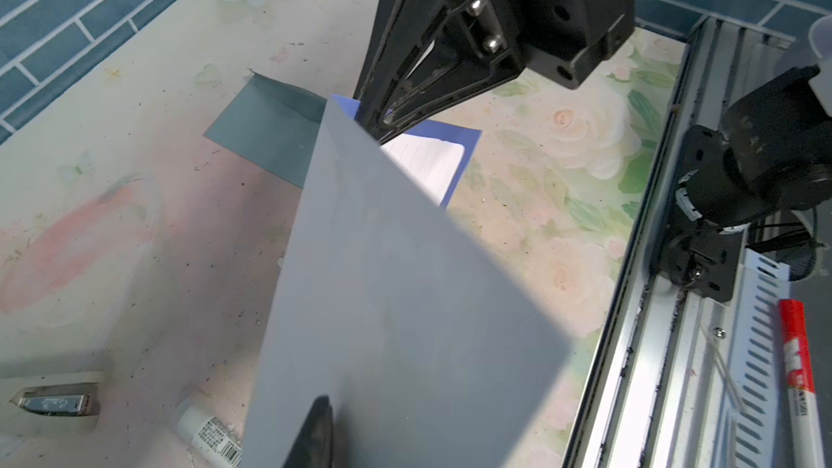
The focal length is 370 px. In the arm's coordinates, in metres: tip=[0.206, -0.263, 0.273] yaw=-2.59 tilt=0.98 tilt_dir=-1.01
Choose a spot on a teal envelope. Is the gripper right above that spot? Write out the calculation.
Teal envelope: at (266, 131)
Spot straight below the gripper: (364, 411)
Gap right in the picture ≈ -0.129 m
Gap up in the picture ≈ 0.301 m
Picture right, in the arm's axes = (cos(yaw), sin(yaw)) = (cos(-2.59), sin(-2.59)) = (-0.852, -0.524)
Picture up, in the arm's axes = (-sin(yaw), cos(yaw)) = (0.524, -0.852)
Move = gap right * picture right + gap up * picture up = -0.129 * (-0.852, -0.524) + 0.301 * (0.524, -0.852) = (0.268, -0.189) m
Target = tip + move = (0.206, -0.263) + (0.268, -0.189) = (0.474, -0.452) m
Length of the move = sqrt(0.268^2 + (-0.189)^2) = 0.328 m
Lined up (within 0.02 m)? 0.328 >= 0.02, so no
